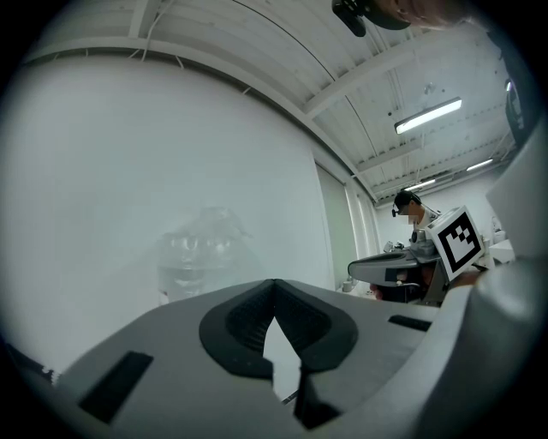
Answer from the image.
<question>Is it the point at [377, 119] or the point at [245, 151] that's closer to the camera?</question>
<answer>point at [245, 151]</answer>
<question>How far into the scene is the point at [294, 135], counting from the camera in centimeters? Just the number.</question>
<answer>129.8</answer>
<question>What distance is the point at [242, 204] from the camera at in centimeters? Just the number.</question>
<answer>66.8</answer>
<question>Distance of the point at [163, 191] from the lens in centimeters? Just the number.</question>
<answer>43.4</answer>
